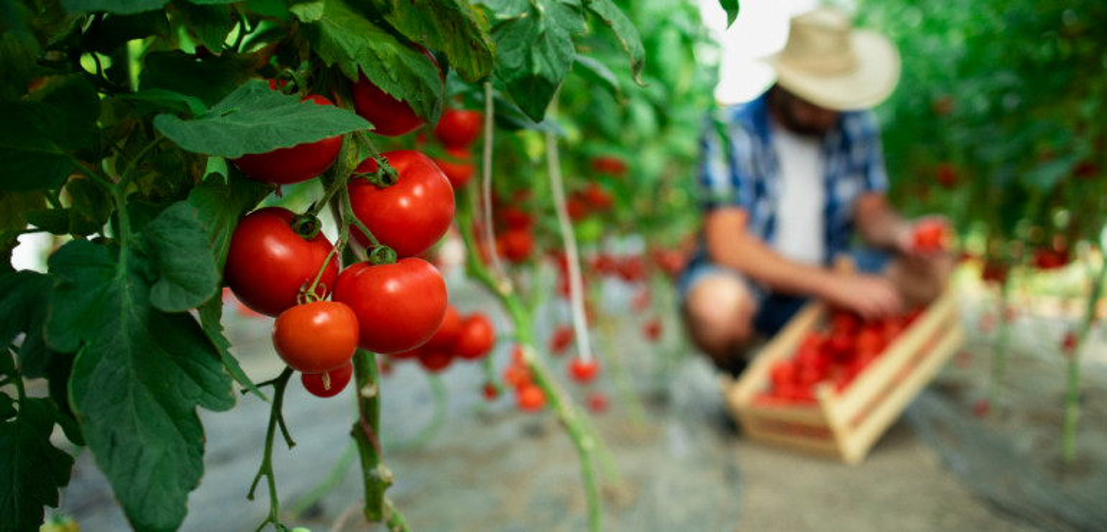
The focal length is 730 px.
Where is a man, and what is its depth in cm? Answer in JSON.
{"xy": [801, 197], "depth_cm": 200.1}
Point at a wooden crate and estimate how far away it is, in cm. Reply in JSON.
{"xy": [859, 399], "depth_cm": 142.4}
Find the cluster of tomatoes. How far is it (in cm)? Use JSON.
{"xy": [368, 286], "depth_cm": 47.7}
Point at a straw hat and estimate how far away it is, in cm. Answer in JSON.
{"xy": [836, 62], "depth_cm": 181.2}
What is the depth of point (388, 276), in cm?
47.9
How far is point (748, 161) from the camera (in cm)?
191.7
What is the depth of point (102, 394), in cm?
42.0
